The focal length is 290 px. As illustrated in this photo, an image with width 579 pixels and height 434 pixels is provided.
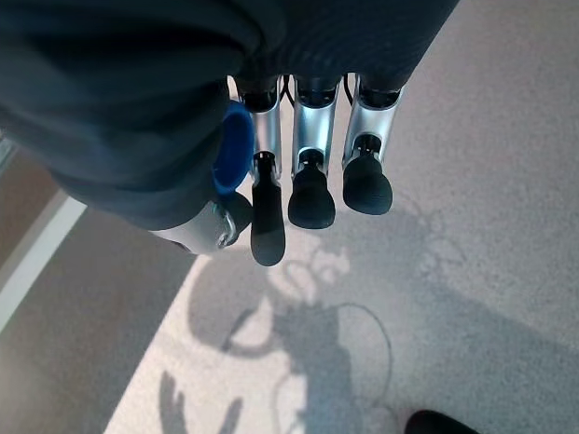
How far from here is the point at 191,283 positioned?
0.45m

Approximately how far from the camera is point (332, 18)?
0.07 metres

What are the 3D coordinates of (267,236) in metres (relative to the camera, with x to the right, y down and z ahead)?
(-0.009, 0.008, 0.118)

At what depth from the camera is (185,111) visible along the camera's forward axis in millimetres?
57

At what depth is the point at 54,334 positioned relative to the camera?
0.44 meters

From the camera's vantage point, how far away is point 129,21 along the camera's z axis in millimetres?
40

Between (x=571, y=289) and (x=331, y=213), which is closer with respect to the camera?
(x=331, y=213)

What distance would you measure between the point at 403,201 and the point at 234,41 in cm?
49.5

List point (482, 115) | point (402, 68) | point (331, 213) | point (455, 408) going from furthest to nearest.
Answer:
point (482, 115)
point (455, 408)
point (331, 213)
point (402, 68)

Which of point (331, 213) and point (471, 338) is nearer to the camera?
point (331, 213)

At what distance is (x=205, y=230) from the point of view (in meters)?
0.11

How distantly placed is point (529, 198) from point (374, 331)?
13.39 inches

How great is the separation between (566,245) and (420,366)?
11.81 inches

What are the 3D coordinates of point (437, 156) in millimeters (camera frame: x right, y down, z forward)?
(260, -105, 539)

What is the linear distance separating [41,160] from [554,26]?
94.7 cm

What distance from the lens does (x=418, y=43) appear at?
0.08 m

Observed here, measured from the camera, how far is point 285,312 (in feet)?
1.46

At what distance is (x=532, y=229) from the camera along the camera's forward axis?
483 millimetres

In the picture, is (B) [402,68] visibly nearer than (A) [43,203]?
Yes

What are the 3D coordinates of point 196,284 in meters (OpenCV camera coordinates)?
(-0.146, 0.106, 0.450)

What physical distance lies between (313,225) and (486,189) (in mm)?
512

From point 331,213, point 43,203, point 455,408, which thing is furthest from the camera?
point 455,408

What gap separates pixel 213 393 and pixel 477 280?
42.4 centimetres
